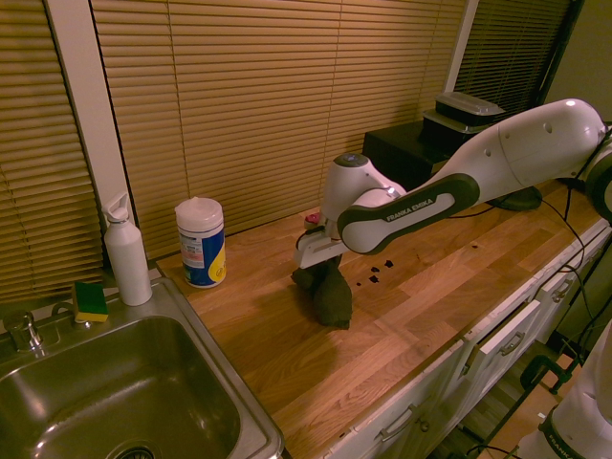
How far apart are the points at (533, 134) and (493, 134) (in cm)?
5.5
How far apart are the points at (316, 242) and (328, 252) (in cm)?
6.0
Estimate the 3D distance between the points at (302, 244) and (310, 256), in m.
0.04
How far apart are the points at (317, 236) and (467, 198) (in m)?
0.34
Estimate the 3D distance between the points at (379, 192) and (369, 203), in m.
0.05
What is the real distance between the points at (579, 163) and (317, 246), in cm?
48.3
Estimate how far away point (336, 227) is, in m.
0.81
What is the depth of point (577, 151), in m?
0.51
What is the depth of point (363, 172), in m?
0.73
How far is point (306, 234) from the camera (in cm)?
81.1
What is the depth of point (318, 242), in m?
0.83
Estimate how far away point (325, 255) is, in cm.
87.2
